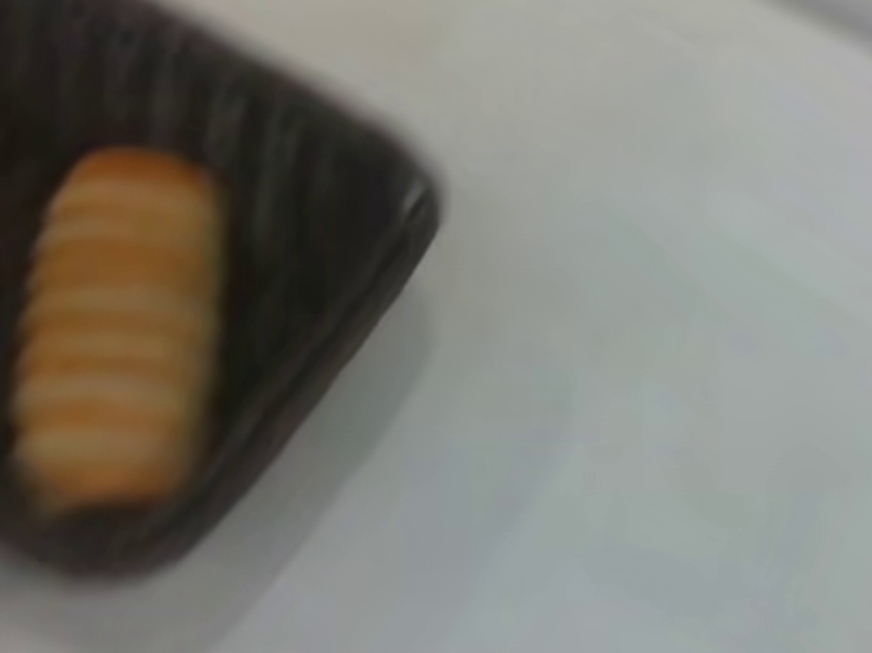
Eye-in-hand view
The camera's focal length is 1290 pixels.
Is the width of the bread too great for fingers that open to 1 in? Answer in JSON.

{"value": true}

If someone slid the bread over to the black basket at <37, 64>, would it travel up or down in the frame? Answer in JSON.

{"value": "up"}

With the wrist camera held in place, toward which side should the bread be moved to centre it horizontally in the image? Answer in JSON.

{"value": "right"}

